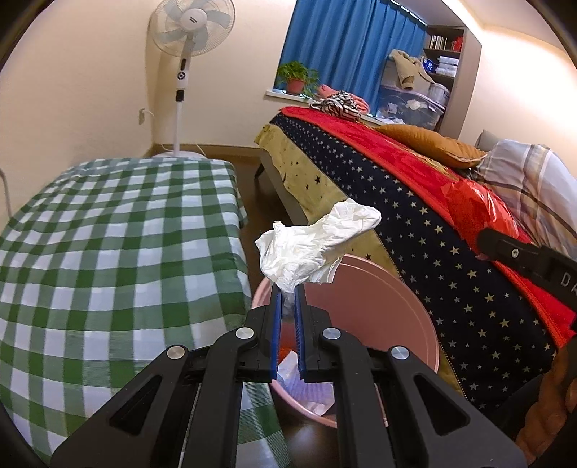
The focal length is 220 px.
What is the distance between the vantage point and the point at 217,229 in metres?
0.29

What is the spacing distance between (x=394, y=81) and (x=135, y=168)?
2389 mm

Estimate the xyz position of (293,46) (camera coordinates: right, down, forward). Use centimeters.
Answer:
(4.2, -174.6, 150.2)

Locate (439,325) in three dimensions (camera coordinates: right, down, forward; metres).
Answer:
(0.207, 0.124, 0.235)

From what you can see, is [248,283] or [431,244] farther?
[431,244]

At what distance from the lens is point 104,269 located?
19.2 centimetres

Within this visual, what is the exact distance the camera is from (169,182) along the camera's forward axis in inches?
14.59

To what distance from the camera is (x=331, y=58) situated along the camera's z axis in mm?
1648

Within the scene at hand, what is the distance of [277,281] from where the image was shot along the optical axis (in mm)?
118

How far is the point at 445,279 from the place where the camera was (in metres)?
0.24

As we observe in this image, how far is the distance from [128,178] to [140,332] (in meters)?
0.35

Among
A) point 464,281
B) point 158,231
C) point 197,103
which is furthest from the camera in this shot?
point 197,103

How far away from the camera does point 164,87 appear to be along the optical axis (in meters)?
1.00

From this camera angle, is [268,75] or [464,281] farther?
[268,75]

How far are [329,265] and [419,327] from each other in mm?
231

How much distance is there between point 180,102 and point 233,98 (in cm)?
38.3

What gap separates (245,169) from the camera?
1.34 metres

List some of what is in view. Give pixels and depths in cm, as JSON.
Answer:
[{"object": "table", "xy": [108, 252], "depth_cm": 21.2}, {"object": "crumpled white tissue", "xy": [315, 248], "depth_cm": 13.2}, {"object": "pink trash bin", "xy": [403, 324], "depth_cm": 28.6}]
